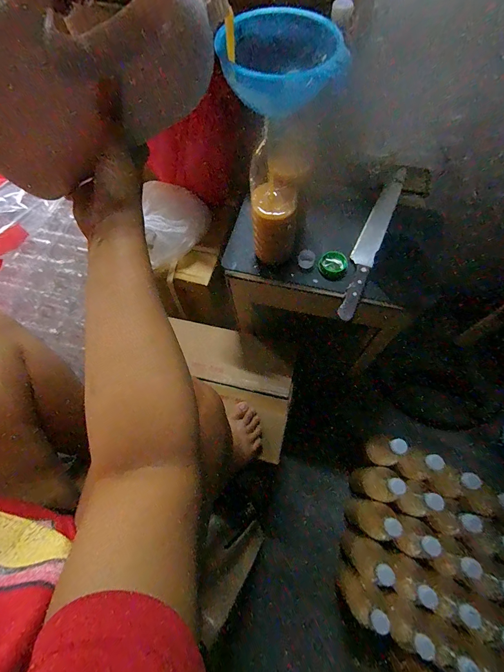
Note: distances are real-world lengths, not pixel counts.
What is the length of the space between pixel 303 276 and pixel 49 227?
21.60 inches

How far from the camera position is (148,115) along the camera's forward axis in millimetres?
308

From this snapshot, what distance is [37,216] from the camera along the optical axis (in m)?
0.638

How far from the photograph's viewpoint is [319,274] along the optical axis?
0.583m

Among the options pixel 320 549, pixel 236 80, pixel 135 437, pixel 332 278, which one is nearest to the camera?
pixel 135 437

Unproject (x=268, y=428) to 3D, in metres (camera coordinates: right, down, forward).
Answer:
(0.036, 0.202, 0.682)

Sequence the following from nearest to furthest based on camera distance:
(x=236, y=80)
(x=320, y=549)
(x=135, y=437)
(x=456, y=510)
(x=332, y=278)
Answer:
(x=135, y=437), (x=236, y=80), (x=332, y=278), (x=456, y=510), (x=320, y=549)

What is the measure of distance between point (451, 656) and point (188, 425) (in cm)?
79.2

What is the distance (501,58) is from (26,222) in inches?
36.71

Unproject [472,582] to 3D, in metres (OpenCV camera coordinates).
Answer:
(0.446, 0.499, 0.631)

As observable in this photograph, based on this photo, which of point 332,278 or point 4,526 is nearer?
point 4,526

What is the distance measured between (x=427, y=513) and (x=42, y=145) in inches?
36.12

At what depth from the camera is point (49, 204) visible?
0.638 meters

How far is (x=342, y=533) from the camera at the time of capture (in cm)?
78.8

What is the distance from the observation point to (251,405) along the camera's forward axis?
0.700 metres

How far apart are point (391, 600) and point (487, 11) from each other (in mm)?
1088

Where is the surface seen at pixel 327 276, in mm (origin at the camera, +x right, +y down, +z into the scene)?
(140, -111, 578)

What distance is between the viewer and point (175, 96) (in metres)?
0.302

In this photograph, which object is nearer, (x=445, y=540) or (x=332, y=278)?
(x=332, y=278)

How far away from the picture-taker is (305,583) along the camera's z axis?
0.756 metres

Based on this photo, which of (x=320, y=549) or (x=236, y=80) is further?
(x=320, y=549)

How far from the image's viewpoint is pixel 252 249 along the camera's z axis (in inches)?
23.91

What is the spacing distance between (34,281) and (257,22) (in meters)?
0.648
